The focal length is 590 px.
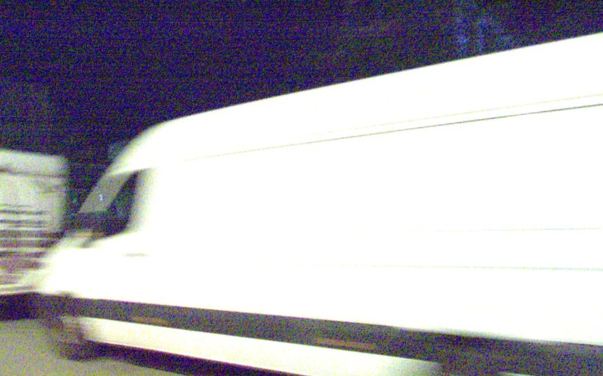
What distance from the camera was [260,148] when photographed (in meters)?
4.99

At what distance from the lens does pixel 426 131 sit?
4236 millimetres

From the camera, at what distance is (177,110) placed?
18.0 ft

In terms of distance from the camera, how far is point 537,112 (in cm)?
388

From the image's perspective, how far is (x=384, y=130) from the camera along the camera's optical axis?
14.4 ft

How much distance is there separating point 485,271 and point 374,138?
3.91 ft

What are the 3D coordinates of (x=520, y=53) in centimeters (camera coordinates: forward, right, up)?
(408, 136, 82)

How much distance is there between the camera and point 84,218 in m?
5.89

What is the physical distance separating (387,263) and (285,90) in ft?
5.54

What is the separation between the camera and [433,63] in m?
4.38

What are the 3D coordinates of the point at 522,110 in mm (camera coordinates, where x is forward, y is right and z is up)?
(3939, 1336, 462)

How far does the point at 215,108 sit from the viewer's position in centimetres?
544

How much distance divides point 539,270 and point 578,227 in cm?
31

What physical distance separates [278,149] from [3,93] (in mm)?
57785

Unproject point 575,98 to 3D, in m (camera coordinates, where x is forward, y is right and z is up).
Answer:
(3.80, 1.58, 0.50)

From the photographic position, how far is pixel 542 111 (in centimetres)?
387
